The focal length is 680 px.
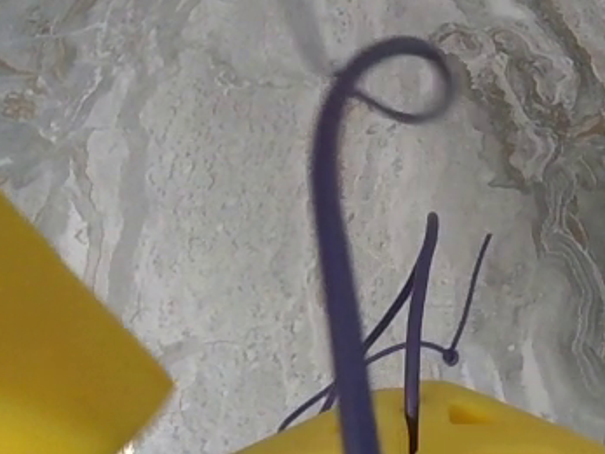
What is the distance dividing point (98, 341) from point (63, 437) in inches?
0.59

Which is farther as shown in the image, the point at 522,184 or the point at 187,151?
the point at 187,151

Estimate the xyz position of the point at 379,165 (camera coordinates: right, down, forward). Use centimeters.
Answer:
(3.5, -2.8, 30.9)

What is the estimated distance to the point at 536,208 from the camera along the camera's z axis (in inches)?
11.02

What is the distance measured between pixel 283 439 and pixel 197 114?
0.935 feet

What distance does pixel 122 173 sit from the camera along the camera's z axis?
1.119 ft

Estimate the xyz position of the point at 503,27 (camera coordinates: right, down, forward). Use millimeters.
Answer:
(102, -102, 330)

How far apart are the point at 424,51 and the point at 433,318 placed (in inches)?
5.32

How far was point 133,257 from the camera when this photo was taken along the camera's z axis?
31.7 centimetres

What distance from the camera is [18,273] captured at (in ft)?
0.240

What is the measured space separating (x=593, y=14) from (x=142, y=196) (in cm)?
23.9

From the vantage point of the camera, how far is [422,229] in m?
0.289

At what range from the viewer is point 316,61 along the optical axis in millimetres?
347

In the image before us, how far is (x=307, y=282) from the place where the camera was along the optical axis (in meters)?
0.291

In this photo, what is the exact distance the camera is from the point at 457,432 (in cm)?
7.6

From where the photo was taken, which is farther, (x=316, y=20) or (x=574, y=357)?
(x=316, y=20)

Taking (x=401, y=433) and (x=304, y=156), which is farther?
(x=304, y=156)

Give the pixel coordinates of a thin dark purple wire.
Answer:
(347,268)
